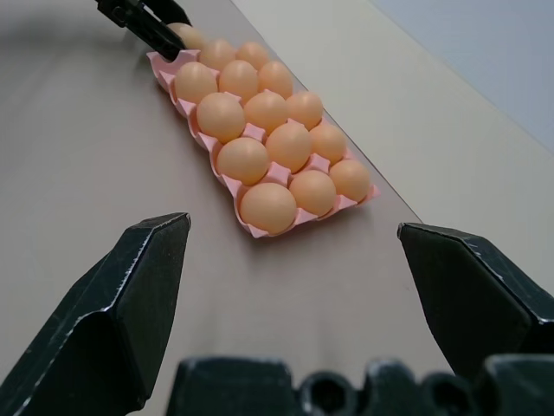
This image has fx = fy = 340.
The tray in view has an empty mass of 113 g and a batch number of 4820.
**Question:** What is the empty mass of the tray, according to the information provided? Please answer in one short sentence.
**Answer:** The empty mass of the tray is 113 g.

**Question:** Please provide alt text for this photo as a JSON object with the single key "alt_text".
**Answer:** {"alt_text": "A pink tray of light brown eggs on a pale surface, seen between dark gripper fingers, with another black gripper at the far end of the tray."}

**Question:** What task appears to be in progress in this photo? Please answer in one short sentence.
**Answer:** A robotic gripper appears to be handling eggs at a tray.

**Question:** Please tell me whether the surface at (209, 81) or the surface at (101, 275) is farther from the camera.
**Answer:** surface at (209, 81)

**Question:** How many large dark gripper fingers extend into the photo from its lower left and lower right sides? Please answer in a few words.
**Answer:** Two gripper fingers.

